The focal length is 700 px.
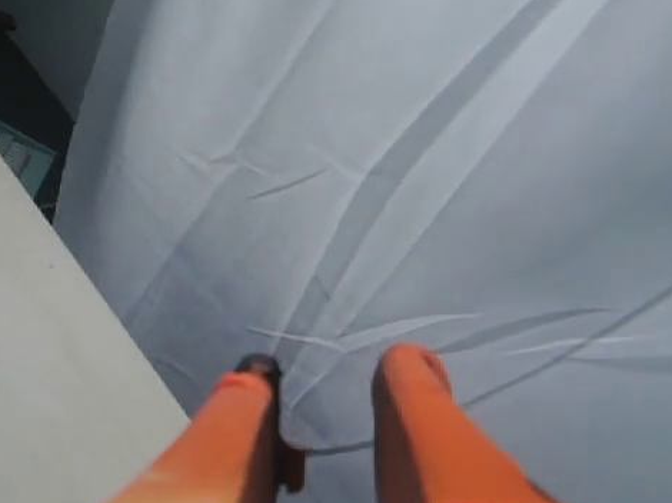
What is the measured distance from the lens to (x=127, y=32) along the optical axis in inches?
23.84

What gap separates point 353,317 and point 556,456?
0.156 m

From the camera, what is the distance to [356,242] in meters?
0.485

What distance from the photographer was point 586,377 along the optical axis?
41.6cm

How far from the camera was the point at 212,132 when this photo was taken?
0.533 metres

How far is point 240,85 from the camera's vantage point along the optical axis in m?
0.513

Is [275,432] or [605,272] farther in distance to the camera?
[605,272]

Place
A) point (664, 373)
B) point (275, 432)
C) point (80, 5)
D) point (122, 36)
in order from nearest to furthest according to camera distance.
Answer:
point (275, 432) < point (664, 373) < point (122, 36) < point (80, 5)

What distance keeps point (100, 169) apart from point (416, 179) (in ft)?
1.028

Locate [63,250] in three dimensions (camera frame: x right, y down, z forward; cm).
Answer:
(-19.3, -0.1, 50.1)

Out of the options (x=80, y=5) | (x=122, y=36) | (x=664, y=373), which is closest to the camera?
(x=664, y=373)

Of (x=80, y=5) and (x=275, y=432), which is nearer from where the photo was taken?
(x=275, y=432)

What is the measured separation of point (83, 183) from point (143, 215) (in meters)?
0.106

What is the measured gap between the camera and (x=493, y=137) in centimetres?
42.3

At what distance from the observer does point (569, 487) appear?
0.428m

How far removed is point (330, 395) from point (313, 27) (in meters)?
0.260

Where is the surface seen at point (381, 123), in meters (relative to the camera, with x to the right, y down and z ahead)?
(0.030, -0.085, 0.462)

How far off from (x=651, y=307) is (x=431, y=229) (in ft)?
0.446

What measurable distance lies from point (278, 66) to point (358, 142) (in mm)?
83

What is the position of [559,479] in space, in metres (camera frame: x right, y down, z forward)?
(0.133, 0.136, 0.431)

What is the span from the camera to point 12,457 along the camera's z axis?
378 mm

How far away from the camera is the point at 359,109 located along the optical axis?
468 millimetres
